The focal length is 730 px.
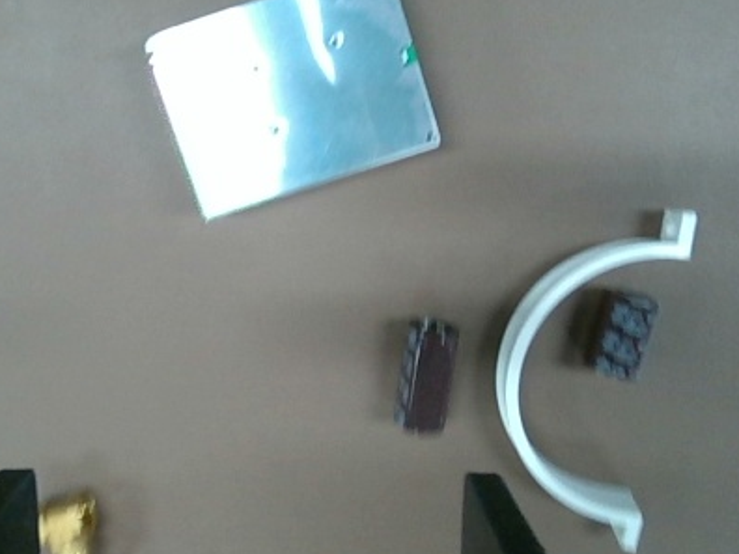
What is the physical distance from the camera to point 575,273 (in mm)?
412

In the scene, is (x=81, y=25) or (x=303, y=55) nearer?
(x=303, y=55)

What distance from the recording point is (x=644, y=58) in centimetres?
41.4

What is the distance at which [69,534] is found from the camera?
0.428 meters

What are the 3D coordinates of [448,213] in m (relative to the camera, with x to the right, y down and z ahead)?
(0.045, -0.037, 0.425)

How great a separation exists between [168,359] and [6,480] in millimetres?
297

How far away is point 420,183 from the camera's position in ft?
1.380

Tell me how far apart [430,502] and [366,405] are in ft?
0.245

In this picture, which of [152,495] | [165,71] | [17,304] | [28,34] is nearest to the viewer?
[165,71]

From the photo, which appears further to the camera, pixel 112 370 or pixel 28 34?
pixel 112 370

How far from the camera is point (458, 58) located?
407 mm

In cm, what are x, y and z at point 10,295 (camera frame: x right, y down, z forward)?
(-21.6, 1.2, 41.6)

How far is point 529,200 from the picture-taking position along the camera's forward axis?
42.7cm

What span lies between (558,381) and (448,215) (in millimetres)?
121

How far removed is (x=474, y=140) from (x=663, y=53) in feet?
0.374

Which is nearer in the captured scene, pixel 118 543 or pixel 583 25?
pixel 583 25

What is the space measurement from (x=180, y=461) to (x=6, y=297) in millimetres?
146

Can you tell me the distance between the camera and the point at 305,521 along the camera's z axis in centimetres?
45.8

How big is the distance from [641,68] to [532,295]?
14.1 cm

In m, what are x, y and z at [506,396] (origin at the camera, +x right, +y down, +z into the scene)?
(0.076, 0.067, 0.423)

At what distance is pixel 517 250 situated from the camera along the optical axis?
0.432 metres

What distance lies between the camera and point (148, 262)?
41.8 cm

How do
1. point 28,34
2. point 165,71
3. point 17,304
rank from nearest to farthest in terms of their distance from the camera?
point 165,71 < point 28,34 < point 17,304
